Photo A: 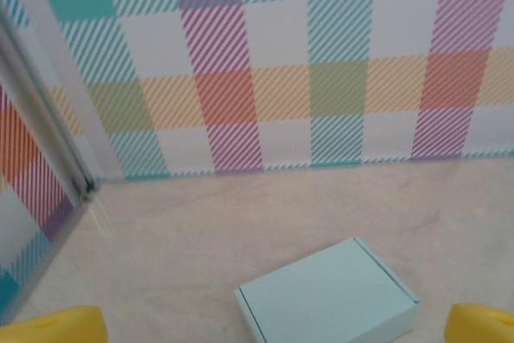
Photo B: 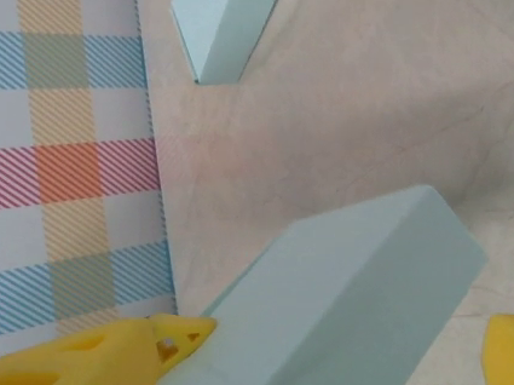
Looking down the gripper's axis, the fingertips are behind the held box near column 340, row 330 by 4.7 cm.
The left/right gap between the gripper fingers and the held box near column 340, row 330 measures 0.8 cm right.
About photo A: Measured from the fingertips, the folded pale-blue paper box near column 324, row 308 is 24.8 cm away.
